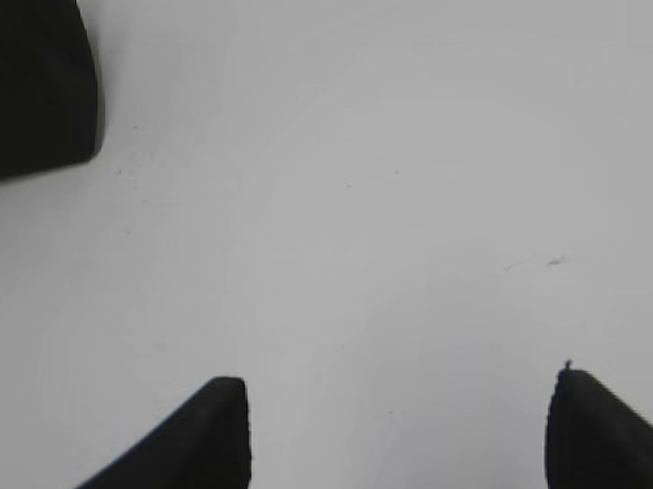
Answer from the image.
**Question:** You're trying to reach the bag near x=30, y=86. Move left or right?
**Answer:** left

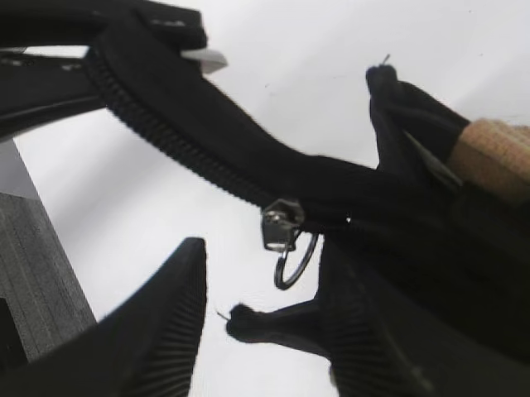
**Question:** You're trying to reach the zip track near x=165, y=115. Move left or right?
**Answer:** left

